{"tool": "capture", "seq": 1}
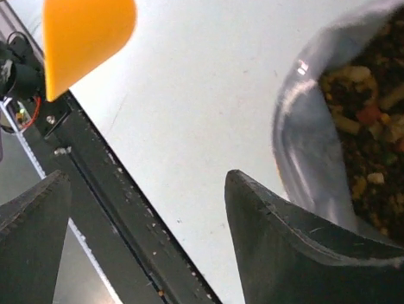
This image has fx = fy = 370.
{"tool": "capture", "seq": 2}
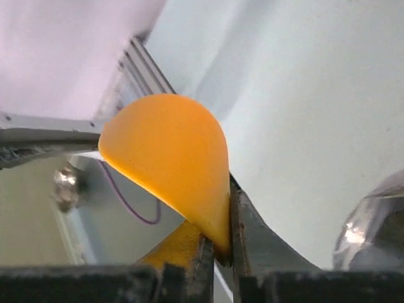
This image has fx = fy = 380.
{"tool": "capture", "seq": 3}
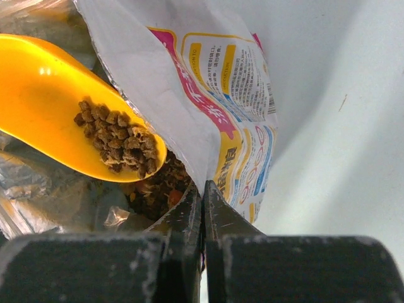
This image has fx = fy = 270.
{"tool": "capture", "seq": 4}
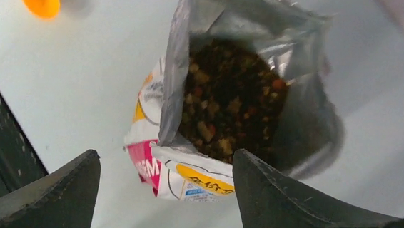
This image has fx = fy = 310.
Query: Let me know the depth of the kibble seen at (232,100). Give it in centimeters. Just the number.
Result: 46.8
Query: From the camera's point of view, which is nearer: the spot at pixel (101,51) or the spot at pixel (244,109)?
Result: spot at pixel (244,109)
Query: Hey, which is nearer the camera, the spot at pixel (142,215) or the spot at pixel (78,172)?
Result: spot at pixel (78,172)
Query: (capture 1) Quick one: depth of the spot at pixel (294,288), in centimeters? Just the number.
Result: 8.3
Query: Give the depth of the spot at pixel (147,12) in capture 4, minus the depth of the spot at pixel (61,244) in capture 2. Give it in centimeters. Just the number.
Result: -51.4
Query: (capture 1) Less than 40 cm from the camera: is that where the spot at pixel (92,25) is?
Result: yes
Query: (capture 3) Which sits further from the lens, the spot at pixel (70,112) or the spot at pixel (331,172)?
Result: spot at pixel (331,172)
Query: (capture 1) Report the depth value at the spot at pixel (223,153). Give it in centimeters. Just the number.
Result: 49.8
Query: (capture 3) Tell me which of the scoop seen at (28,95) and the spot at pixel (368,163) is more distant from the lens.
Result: spot at pixel (368,163)
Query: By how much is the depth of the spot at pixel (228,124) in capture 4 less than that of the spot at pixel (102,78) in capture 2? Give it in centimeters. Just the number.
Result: 47.5
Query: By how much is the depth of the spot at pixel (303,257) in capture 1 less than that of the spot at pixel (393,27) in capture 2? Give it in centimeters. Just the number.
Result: 35.0
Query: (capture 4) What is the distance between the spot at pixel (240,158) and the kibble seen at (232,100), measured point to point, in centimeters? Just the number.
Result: 33.9
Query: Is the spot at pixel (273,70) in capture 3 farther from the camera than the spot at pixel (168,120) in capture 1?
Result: no
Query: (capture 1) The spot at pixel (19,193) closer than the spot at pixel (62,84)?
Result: no
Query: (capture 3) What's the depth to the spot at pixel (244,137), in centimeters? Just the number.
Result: 17.6
